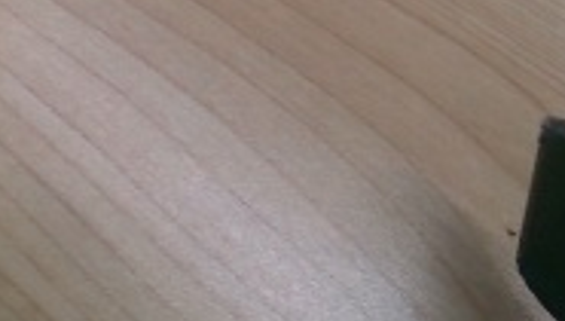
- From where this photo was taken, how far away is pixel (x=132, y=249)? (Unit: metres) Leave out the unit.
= 0.107
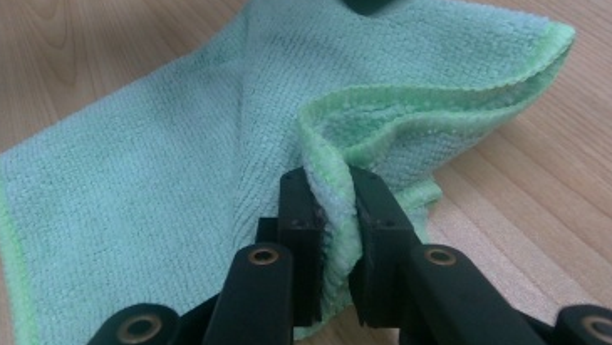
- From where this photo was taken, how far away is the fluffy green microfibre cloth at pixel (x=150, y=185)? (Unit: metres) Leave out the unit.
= 0.125
